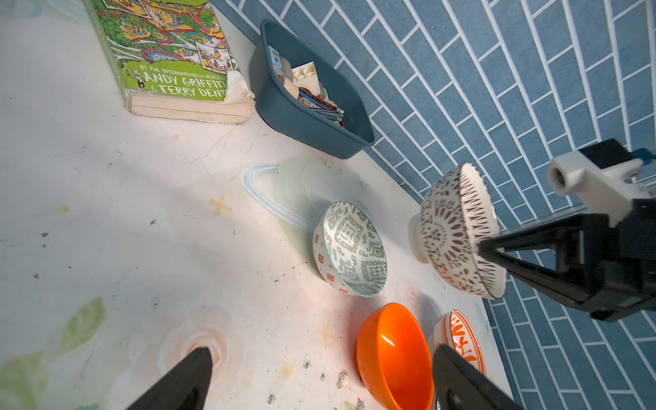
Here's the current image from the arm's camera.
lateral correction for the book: left
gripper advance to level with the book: 21.5cm
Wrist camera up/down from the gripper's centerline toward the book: up
